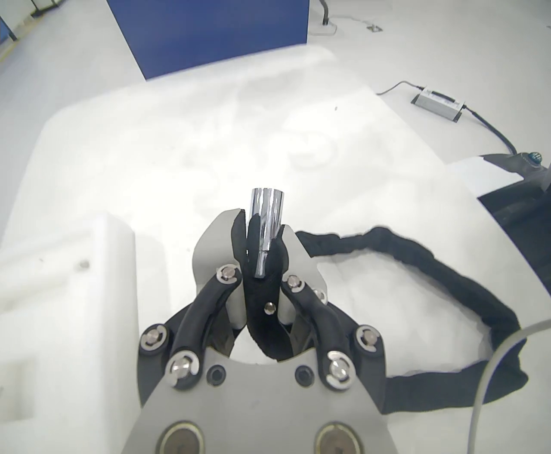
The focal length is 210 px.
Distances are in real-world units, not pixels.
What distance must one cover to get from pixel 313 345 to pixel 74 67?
309.6 centimetres

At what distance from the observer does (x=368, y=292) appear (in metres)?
0.192

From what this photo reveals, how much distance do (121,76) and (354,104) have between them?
7.171 feet

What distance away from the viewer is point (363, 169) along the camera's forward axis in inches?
10.25

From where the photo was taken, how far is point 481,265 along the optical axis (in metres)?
0.193

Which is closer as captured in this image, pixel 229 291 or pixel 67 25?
pixel 229 291

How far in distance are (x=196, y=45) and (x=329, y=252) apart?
0.528 meters

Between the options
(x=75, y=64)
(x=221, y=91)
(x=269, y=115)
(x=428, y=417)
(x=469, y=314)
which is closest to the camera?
(x=428, y=417)

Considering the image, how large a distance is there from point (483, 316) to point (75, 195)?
0.488 m

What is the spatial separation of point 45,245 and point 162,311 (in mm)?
145

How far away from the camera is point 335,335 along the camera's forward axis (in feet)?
0.216

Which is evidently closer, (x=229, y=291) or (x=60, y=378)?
(x=229, y=291)

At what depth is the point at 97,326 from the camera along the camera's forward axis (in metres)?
0.158

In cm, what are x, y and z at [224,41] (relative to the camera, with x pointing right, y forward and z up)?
(-8.5, 43.4, 41.9)

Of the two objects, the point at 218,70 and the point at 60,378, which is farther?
the point at 218,70

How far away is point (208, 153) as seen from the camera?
11.68 inches

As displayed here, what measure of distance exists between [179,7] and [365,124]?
0.430 meters

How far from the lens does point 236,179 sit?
0.269 m

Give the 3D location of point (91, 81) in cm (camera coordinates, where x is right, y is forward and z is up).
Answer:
(-150.9, 166.3, 131.4)

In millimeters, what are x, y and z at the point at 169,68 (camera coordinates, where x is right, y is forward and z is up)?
(-216, 455, 375)

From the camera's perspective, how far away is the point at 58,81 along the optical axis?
174.5 cm

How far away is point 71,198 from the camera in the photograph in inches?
10.99

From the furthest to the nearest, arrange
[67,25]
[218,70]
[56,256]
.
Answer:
[67,25]
[218,70]
[56,256]
